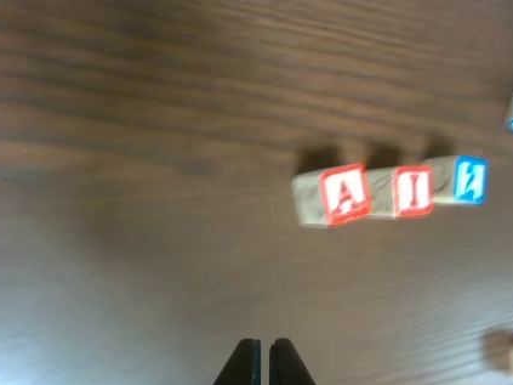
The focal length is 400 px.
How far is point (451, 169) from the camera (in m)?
0.26
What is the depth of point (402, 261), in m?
0.28
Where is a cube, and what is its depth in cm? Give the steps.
Pixel: (460, 171)
Edge pixels: (456, 156), (456, 203)
Size in pixels = 203 - 156 = 47 px
Real size ≈ 3.1 cm
Distance = focal length * real size / size in pixels = 400 * 3.1 / 47 = 26.4 cm
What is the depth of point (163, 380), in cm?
21.0
